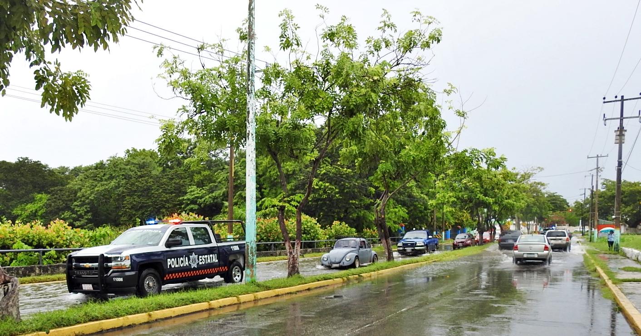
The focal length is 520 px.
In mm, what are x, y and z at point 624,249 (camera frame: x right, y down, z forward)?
(17610, 4701, 30219)

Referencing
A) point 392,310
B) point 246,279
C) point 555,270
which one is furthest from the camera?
point 555,270

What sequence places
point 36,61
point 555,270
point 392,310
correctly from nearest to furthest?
point 36,61, point 392,310, point 555,270

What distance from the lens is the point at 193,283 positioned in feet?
53.4

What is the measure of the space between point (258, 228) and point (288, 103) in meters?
17.3

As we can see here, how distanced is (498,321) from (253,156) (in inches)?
295

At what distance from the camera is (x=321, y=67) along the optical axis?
16.5 m

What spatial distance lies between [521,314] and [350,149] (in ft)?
44.3

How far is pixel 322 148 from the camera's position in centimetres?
1948

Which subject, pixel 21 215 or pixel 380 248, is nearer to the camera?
pixel 380 248

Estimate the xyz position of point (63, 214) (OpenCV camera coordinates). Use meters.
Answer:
(-30.54, 5.55, 62.03)

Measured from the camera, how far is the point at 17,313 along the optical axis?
28.0ft

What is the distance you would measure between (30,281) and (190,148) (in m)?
49.3

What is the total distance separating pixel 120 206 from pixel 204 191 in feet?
38.7

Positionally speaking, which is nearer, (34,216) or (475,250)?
(475,250)

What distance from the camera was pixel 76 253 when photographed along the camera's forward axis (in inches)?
482

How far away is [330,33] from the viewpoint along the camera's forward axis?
16359 millimetres

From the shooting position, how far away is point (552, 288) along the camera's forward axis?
1564 centimetres

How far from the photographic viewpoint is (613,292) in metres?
13.4

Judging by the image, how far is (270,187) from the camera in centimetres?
4953

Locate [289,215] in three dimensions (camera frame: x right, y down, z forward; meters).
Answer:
(-2.23, 3.43, 37.97)

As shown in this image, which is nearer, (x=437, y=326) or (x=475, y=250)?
(x=437, y=326)

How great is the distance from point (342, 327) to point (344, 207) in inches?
1481
